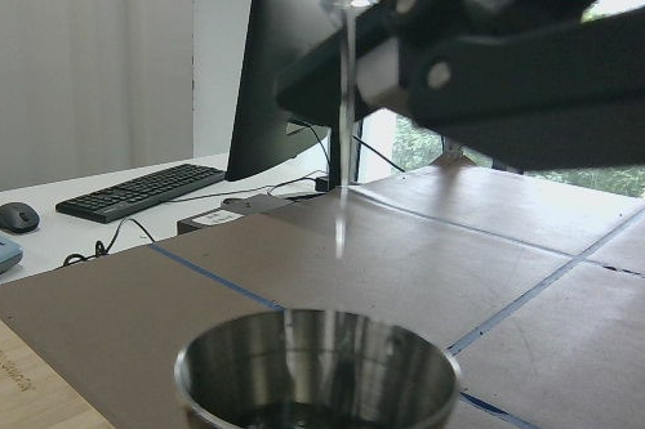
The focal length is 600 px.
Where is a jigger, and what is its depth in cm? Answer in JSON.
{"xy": [317, 407], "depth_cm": 20.9}
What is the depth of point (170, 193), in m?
1.316
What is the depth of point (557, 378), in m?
0.514
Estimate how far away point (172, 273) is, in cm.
69.3
